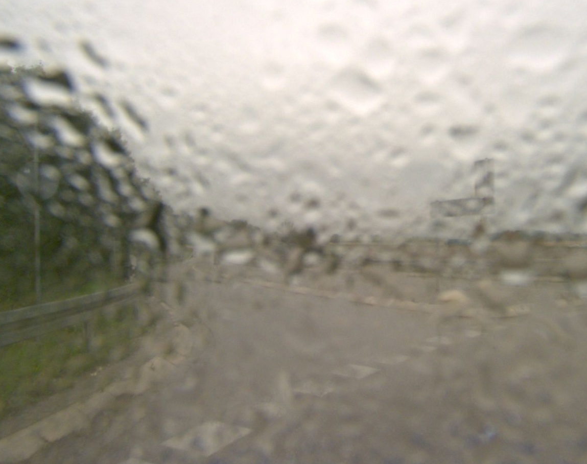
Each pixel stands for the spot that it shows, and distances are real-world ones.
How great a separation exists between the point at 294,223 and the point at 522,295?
1720 inches

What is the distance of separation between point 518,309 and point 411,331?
9.51ft

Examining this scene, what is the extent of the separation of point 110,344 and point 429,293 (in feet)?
29.3

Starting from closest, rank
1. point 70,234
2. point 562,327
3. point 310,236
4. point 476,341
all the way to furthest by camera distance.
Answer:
point 476,341 → point 562,327 → point 70,234 → point 310,236

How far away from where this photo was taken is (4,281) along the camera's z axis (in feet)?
56.1

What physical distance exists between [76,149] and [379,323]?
81.1 ft

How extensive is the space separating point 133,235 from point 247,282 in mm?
49166

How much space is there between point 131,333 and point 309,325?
3518mm

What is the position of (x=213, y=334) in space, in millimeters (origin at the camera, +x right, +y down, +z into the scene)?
(-1544, 2041, 9260)

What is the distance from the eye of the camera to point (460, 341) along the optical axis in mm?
7746

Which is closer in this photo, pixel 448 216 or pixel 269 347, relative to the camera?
pixel 269 347

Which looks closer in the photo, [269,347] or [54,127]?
[54,127]

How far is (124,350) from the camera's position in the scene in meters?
7.38

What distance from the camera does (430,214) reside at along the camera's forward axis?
13.0 m

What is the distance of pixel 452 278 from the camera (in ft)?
71.6

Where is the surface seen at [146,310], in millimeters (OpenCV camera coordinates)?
(-3504, 1918, 11470)

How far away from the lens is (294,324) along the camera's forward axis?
32.9ft

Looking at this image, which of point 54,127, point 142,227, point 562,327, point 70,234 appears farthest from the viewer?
point 142,227

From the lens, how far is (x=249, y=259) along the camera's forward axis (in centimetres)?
5577

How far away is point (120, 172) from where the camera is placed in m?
40.1

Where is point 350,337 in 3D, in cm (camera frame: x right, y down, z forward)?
(108, 196, 851)

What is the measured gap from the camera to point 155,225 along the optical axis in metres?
79.1

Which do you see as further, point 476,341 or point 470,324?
point 470,324
